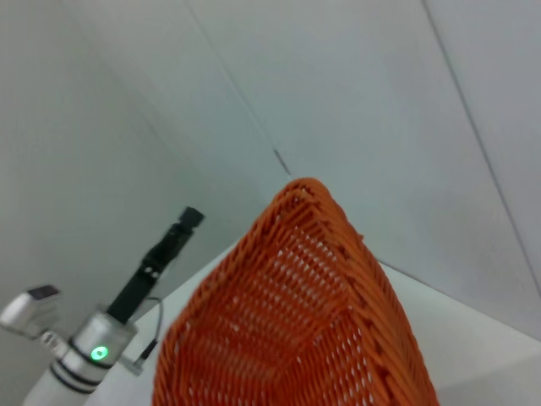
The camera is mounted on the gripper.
As far as I can tell, the spot at (x=117, y=277) is 44 inches from the camera.
Measured from the camera, the spot at (x=124, y=90) sits behind the spot at (x=363, y=137) by 25 inches.
The estimated depth of the spot at (x=37, y=114) from the camera is 40 inches.
The range from the camera to the spot at (x=370, y=94) is 17 inches.
